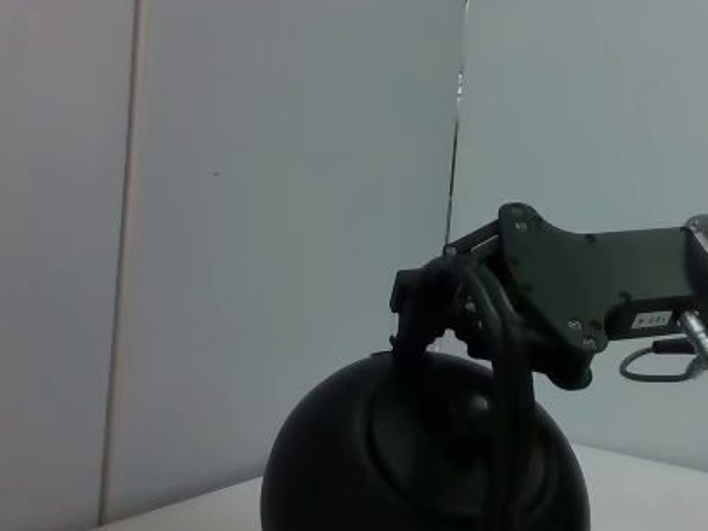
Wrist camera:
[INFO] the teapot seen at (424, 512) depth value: 369 millimetres
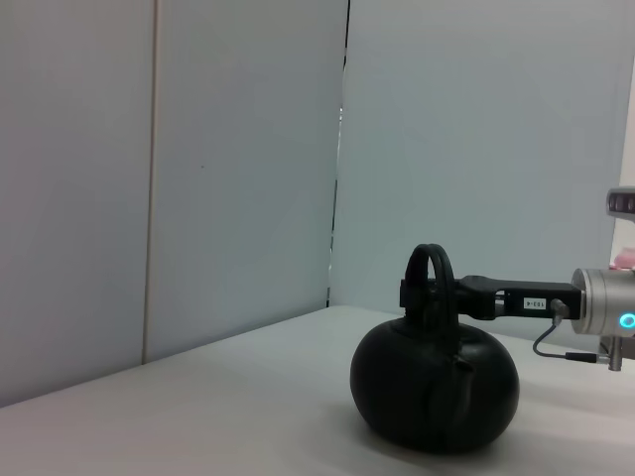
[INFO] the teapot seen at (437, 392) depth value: 424 millimetres
